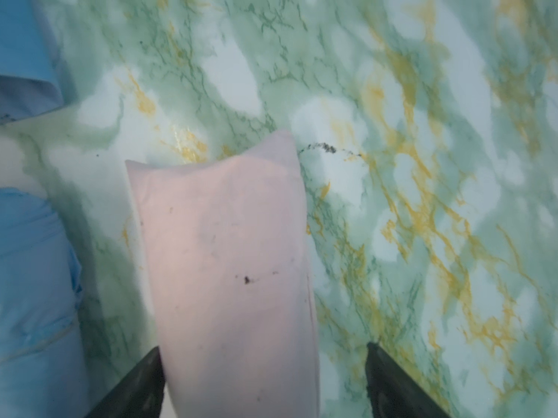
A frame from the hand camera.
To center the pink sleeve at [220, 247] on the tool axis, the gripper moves 1.3 cm left and 4.4 cm up.
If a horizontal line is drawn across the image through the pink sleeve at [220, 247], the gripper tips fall below it.
